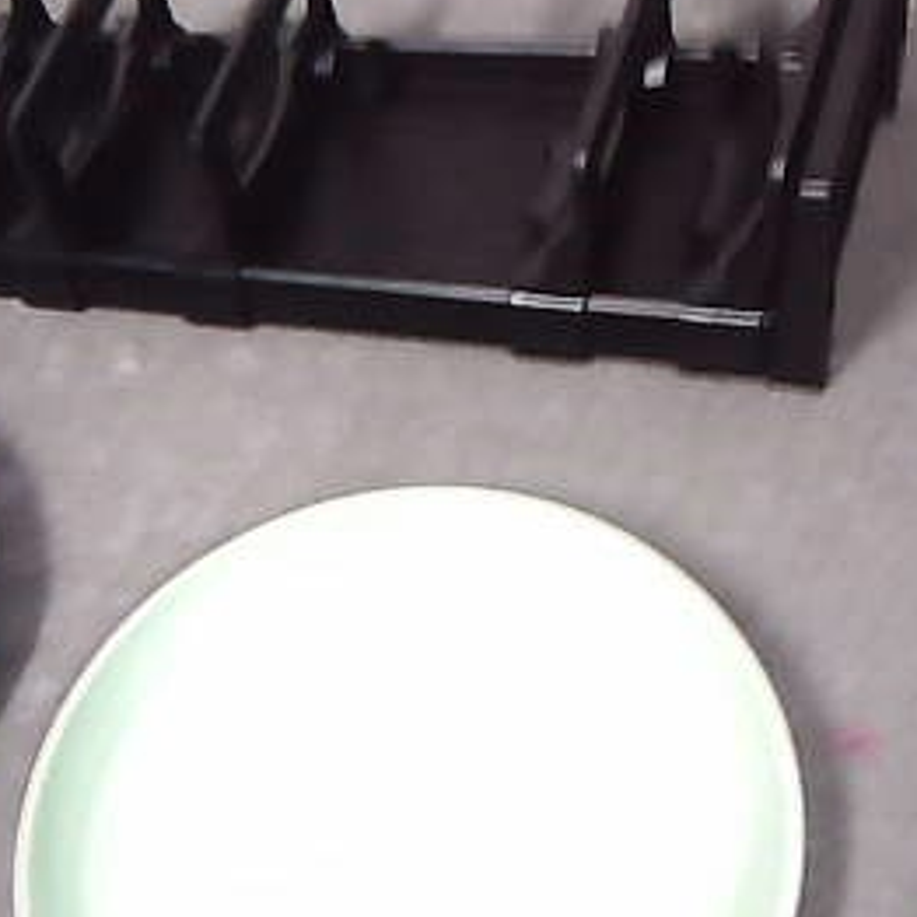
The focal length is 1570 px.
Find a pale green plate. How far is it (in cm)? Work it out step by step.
Position in the image: (407, 866)
Endpoints: (19, 859), (799, 859)
Span in pixels = 799 − 19 = 780 px
Physical span ≈ 20.3 cm
Distance = focal length × physical span ÷ span in pixels = 1570 × 20.3 ÷ 780 = 40.9 cm
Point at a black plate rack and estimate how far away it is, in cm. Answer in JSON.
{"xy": [638, 197], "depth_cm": 49.2}
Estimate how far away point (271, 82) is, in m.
0.54
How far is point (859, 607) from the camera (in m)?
0.42
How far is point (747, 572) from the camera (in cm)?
43.1
